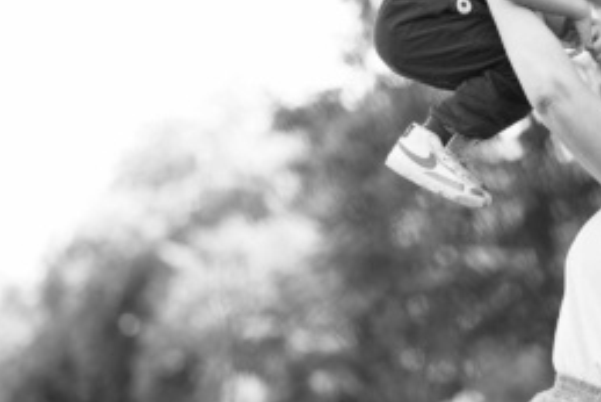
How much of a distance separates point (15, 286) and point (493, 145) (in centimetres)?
3419

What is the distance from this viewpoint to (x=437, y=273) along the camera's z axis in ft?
81.9

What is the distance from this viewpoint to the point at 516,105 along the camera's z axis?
493 cm

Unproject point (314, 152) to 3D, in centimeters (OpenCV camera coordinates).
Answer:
(21, -74, 2686)

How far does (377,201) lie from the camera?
25.8 m

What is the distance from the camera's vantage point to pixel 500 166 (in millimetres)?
23429

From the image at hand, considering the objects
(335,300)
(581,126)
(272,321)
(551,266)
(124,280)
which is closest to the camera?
(581,126)

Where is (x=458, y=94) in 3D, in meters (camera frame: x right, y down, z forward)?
(0.44, -0.30, 4.95)

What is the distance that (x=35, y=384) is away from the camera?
167ft

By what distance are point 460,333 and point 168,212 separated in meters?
23.1

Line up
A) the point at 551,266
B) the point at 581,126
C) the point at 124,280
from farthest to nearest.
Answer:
the point at 124,280 → the point at 551,266 → the point at 581,126

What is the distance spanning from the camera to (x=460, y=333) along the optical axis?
81.5 feet

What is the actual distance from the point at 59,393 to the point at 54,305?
2572 mm

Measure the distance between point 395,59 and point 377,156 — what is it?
20.5m

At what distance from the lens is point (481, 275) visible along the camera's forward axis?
80.0 feet

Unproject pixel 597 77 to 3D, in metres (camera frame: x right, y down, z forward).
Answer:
(1.06, -0.44, 6.21)

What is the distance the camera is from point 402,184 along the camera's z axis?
25324mm

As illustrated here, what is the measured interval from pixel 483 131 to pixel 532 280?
19157mm

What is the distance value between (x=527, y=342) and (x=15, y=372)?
3023 centimetres

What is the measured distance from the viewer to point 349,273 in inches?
1055

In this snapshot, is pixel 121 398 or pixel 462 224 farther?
pixel 121 398

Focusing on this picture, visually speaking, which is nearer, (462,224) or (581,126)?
(581,126)
